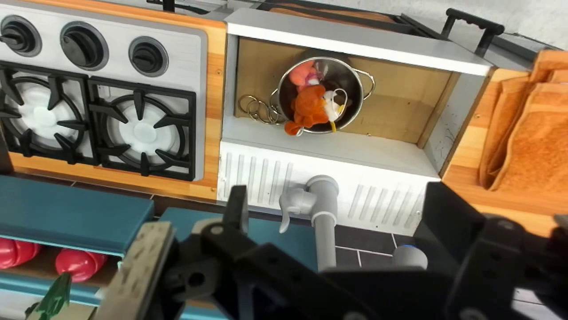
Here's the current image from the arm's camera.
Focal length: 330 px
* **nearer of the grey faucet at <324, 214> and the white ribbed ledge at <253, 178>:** The grey faucet.
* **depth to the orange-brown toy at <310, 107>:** 17.6 in.
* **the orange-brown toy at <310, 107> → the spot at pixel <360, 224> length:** 8.2 in.
